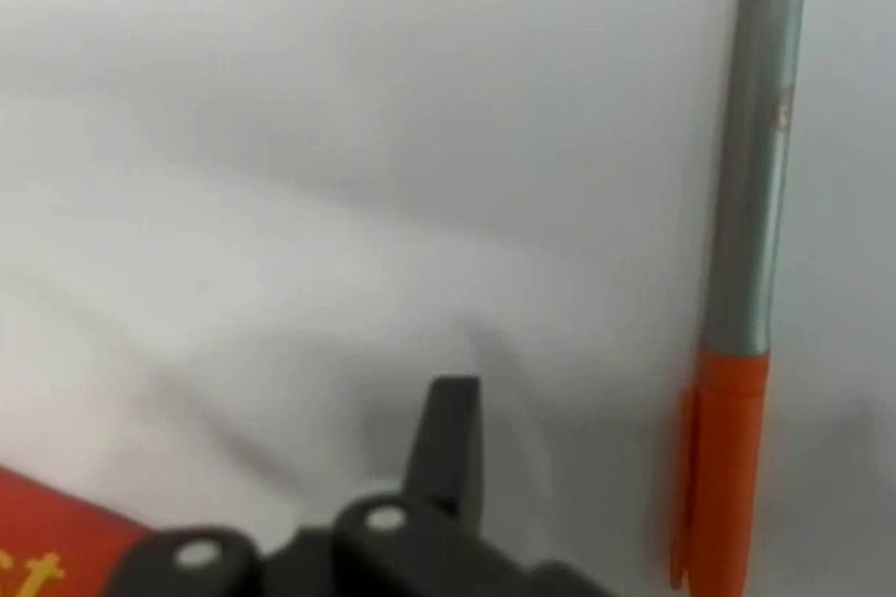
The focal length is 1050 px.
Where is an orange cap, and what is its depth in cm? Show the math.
Position in the image: (724, 401)
Opposite edges: (678, 482), (755, 490)
Apparent span = √((755 - 678)² + (490 - 482)²) = 77 px
True span ≈ 1.6 cm
Distance from the camera = focal length · true span / apparent span = 1050 · 1.6 / 77 = 21.8 cm
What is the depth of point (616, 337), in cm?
20.5
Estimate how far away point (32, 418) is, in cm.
20.5
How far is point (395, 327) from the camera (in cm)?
20.2
